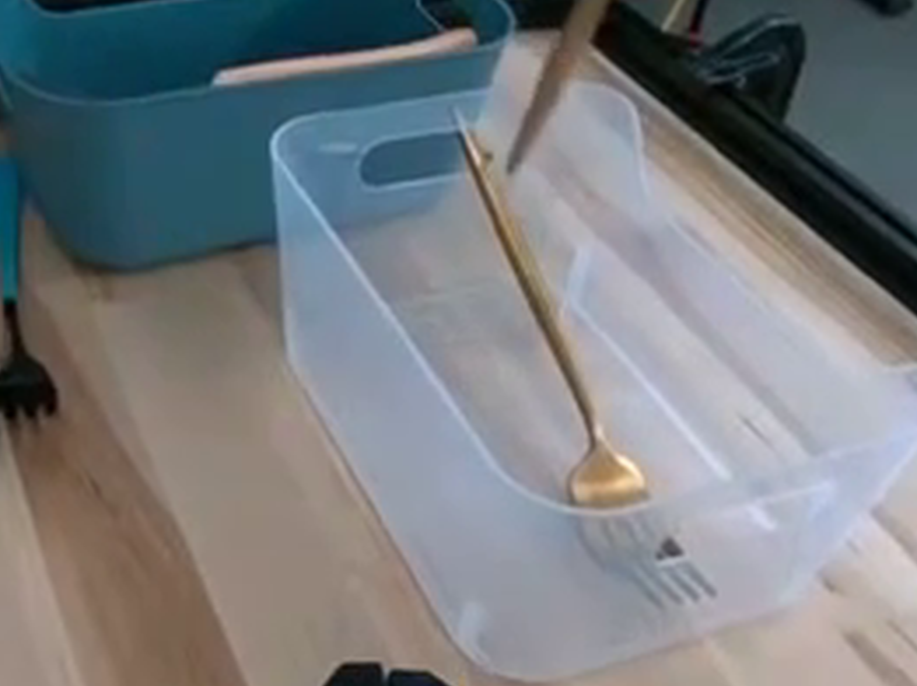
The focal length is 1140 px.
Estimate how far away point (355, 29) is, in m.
0.54
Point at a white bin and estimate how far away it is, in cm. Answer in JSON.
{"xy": [771, 428], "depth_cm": 41.2}
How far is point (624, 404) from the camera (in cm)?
41.7
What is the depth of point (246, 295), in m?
0.45
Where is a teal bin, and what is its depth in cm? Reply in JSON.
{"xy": [141, 145], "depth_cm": 41.1}
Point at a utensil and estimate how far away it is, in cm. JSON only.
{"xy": [15, 393], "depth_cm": 39.5}
